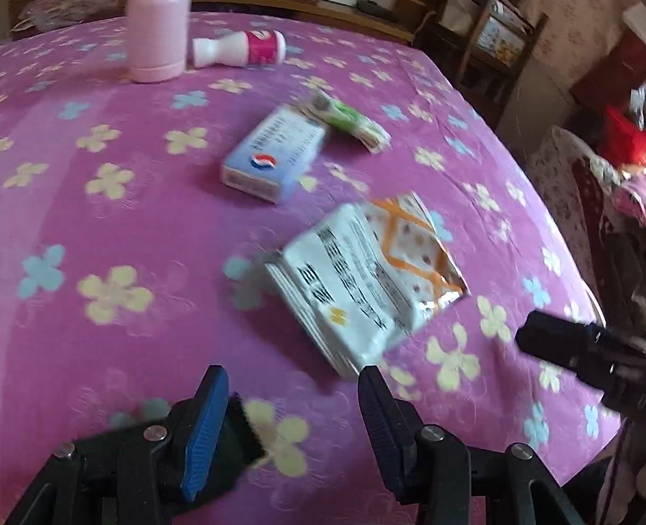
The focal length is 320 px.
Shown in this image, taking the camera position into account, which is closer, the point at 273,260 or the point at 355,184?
the point at 273,260

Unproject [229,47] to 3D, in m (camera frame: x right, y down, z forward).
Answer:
(-0.100, -0.256, 0.296)

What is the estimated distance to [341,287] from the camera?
0.169 m

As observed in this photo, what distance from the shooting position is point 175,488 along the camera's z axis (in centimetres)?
5.3

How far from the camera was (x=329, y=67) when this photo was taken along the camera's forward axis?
15.79 inches

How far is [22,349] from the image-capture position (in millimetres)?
106

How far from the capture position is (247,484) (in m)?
0.114

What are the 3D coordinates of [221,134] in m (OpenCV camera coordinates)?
(-0.082, -0.109, 0.240)

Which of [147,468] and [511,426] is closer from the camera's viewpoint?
[147,468]

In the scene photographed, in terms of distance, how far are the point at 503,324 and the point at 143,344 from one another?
24.6 centimetres

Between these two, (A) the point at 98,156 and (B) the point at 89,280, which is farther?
(A) the point at 98,156

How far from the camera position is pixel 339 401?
5.88 inches

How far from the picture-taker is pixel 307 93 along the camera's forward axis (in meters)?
0.324

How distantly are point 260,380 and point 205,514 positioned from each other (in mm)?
72

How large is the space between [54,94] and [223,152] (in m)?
0.257

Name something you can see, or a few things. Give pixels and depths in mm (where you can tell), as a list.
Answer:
- upright pink flask (154, 16)
- purple flowered tablecloth (59, 207): 159 mm

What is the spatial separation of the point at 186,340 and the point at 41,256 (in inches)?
4.48

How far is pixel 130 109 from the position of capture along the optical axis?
23.5 cm
